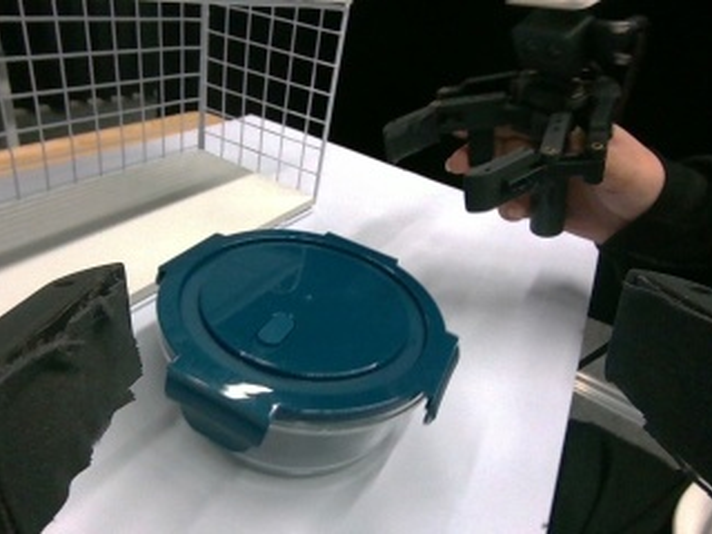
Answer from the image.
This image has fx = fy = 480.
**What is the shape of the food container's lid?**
The lid is round, with clips protruding from its edge.

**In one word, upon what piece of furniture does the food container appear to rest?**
Table

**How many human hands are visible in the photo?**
One hand

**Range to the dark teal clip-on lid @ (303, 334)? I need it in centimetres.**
It's roughly 22.2 centimetres from the lens.

